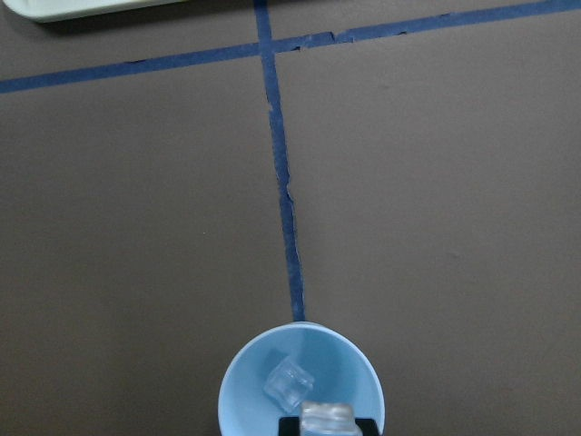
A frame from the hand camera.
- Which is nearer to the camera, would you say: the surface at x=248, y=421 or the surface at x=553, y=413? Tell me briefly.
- That's the surface at x=248, y=421.
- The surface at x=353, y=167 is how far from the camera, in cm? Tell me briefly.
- Around 29.1 centimeters.
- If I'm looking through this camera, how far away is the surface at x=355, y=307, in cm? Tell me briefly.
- Maybe 28.1 centimeters.
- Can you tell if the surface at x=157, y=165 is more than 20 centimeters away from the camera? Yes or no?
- yes
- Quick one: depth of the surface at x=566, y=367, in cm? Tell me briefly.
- I'd say 27.1 centimeters.
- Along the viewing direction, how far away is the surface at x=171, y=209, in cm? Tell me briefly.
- Approximately 29.3 centimeters.
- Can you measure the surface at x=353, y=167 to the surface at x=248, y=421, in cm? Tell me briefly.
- Around 17.2 centimeters, point to point.
